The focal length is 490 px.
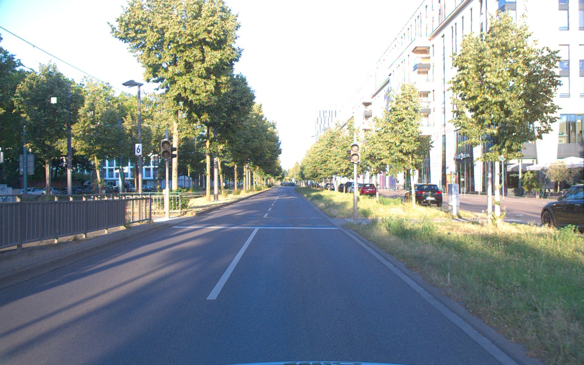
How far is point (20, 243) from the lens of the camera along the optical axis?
8.74 m

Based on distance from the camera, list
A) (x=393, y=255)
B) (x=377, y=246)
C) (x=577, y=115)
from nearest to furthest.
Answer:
(x=393, y=255) < (x=377, y=246) < (x=577, y=115)

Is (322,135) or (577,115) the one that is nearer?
(577,115)

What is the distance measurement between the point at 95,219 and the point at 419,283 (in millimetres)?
8353

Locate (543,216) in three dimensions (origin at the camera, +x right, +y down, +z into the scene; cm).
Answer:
(785, 113, 1563)

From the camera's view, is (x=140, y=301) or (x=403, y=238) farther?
(x=403, y=238)

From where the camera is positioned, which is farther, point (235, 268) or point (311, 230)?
point (311, 230)

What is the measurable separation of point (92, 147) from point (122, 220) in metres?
32.7

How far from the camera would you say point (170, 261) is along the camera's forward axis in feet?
31.9

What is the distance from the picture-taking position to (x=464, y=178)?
2119 inches

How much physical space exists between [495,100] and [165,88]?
1634cm

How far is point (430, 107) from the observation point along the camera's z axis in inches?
2586

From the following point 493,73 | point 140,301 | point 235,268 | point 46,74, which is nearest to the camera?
point 140,301

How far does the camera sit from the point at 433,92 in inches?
2524

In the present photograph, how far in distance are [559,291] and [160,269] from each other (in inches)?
249

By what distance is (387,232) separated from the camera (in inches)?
567

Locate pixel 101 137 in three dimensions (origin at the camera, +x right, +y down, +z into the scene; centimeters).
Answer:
(-1717, -354, 4317)

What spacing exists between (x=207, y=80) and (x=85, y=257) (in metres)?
14.3

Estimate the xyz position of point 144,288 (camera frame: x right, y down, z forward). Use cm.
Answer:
(-223, 151, 716)

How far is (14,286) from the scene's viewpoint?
7166 mm

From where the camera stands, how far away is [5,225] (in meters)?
8.25

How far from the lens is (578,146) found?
4390 cm

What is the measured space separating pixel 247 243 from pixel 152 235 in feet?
11.7
